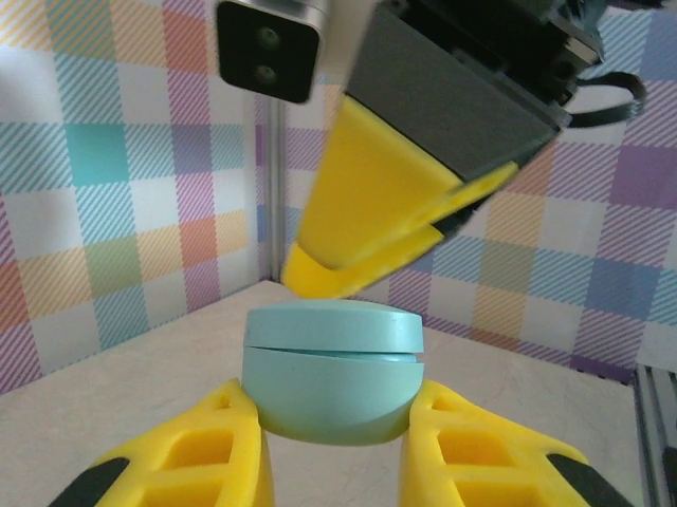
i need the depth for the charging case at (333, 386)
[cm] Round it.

Looks like 7cm.

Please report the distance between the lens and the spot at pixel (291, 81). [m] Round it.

Maybe 0.17m.

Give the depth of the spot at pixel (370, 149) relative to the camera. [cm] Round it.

Estimated at 10cm.

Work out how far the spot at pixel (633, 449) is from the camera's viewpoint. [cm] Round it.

Roughly 48cm from the viewpoint.

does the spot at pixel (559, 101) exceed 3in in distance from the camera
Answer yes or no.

yes

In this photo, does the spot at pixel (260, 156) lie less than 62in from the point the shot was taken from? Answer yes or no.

yes

